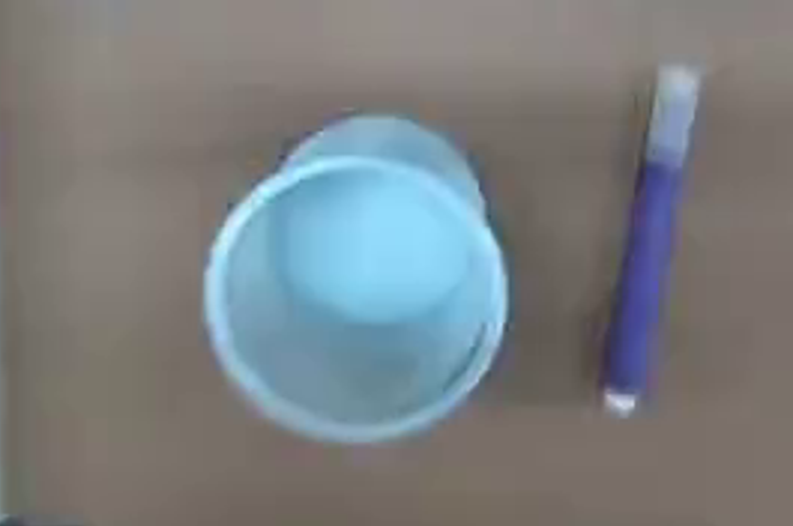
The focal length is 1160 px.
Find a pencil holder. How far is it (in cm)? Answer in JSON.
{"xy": [351, 279], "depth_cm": 44.4}
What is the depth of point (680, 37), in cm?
42.8
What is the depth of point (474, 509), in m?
0.469
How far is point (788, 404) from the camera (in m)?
0.458
